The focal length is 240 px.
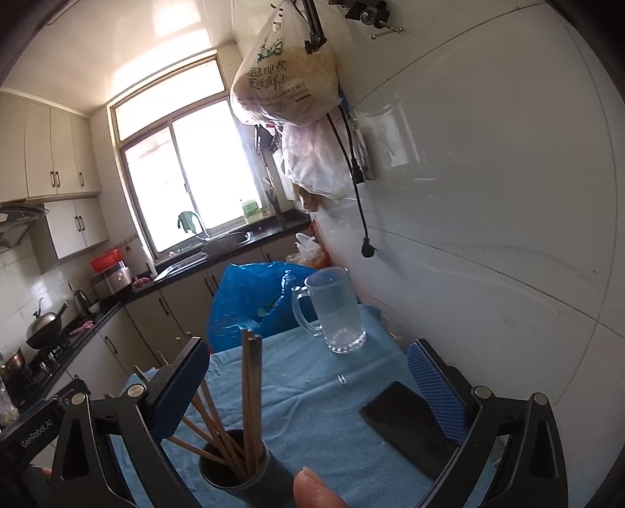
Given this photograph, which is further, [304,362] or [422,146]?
[304,362]

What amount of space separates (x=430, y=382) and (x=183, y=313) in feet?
5.378

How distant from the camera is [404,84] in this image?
0.256m

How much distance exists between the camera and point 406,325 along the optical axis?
1.985ft

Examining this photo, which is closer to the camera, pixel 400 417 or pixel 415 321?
pixel 400 417

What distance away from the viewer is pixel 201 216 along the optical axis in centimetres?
189.4

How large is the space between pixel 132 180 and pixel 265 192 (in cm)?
130.4

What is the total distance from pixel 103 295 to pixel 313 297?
167.6 cm

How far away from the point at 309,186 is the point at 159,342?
1578 millimetres

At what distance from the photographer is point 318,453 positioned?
0.837ft

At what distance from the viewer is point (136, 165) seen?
5.325 feet

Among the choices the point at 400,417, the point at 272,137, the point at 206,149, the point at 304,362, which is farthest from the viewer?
the point at 206,149

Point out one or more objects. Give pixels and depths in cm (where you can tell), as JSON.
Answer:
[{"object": "clear glass mug", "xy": [335, 308]}, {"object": "cup", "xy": [254, 494]}, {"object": "flat black slab", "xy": [406, 421], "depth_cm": 25.3}]

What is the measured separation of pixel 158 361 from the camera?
1502mm

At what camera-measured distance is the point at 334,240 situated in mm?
1061

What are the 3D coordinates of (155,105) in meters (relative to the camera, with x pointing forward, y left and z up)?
(1.481, 1.414, 1.524)

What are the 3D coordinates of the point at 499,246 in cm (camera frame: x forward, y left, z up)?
(23.0, -24.0, 3.0)

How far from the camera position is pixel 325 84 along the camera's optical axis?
1.236 ft
